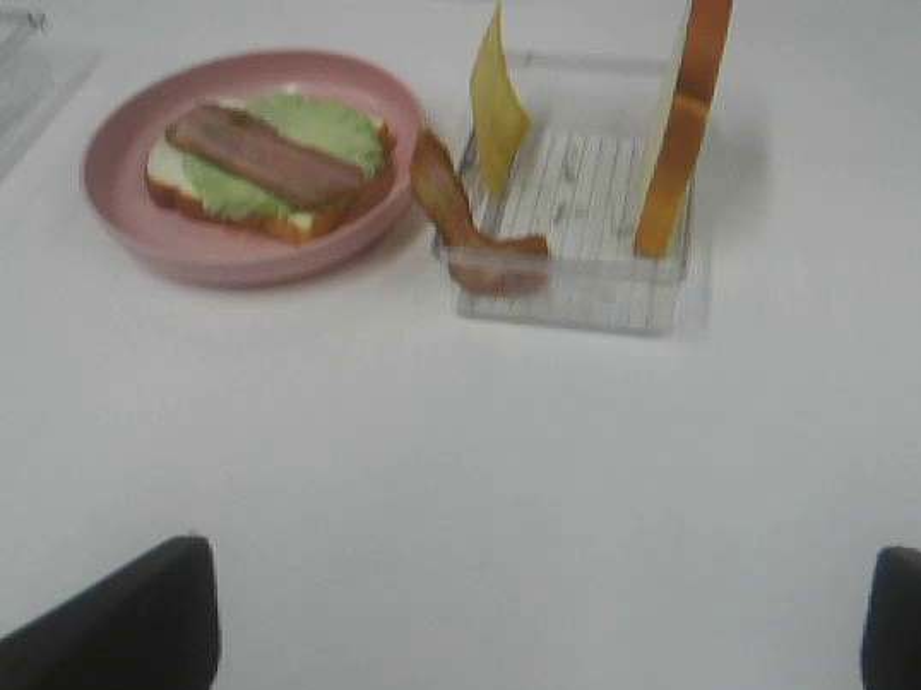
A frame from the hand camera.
**Teleop question: on the wrist feed, do I drive up or down to aim at the sandwich at x=283, y=163?
A) up
B) down**
A

**How far ahead of the fingertips, along the approach axis, is the sandwich at x=283, y=163?
A) 0.106 meters
B) 0.422 meters
C) 0.211 meters
D) 0.053 meters**
B

**From the jaws, how far left or right is the sandwich at x=283, y=163?
A) right: 0.148 meters
B) left: 0.148 meters**
B

